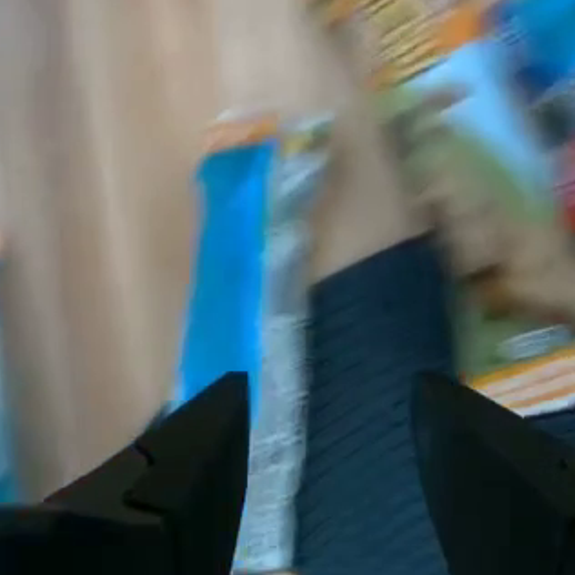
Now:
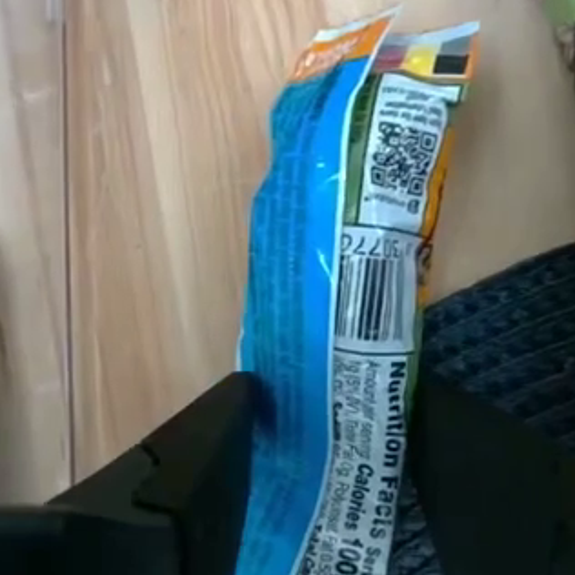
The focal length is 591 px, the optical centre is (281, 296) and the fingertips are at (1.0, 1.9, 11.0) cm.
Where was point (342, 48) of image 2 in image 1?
[246, 130]
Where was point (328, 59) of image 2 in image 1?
[236, 136]
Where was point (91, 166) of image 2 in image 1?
[59, 175]
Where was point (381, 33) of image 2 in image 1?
[274, 124]
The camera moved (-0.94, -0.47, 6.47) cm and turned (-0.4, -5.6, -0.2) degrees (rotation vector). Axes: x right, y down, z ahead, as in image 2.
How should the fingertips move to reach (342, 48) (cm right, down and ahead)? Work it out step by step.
In image 1: (246, 130)
Lens distortion: small
Without the rotation = (246, 130) rotated by (0.4, 5.6, 0.2) degrees = (304, 126)
Parallax in y = 126 − 48 = 78 px
Pixels from centre = 126 − 296 = -170 px
Depth = (focal length × move down − pixels from centre × move ahead) ÷ parallax = (591 × (-0.47) − (-170) × 6.47) ÷ 78 = (-277.77 − (-1099.9)) ÷ 78 = 822.13 ÷ 78 = 10.5 cm
Right of the camera = (x − centre x) × depth ÷ focal length = (342 − 281) × 10.5 ÷ 591 = 1.1 cm
Down from the camera = (y − centre y) × depth ÷ focal length = (48 − 296) × 10.5 ÷ 591 = -4.4 cm
From the fingertips = (right, down, depth) − fingertips = (1.1, -4.4, 10.5) − (1.0, 1.9, 11.0) = (0.1, -6.3, -0.5) cm
Is that point where the fingertips would close? no
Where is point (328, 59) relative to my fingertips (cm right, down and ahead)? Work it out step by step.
In image 1: (236, 136)
Lens distortion: small
Without the rotation = (236, 136) rotated by (0.4, 5.6, 0.2) degrees = (294, 132)
Parallax in y = 132 − 59 = 73 px
Pixels from centre = 132 − 296 = -164 px
Depth = (focal length × move down − pixels from centre × move ahead) ÷ parallax = (591 × (-0.47) − (-164) × 6.47) ÷ 73 = (-277.77 − (-1061.08)) ÷ 73 = 783.31 ÷ 73 = 10.7 cm
Right of the camera = (x − centre x) × depth ÷ focal length = (328 − 281) × 10.7 ÷ 591 = 0.9 cm
Down from the camera = (y − centre y) × depth ÷ focal length = (59 − 296) × 10.7 ÷ 591 = -4.3 cm
From the fingertips = (right, down, depth) − fingertips = (0.9, -4.3, 10.7) − (1.0, 1.9, 11.0) = (-0.1, -6.2, -0.3) cm
Is that point where the fingertips would close? no
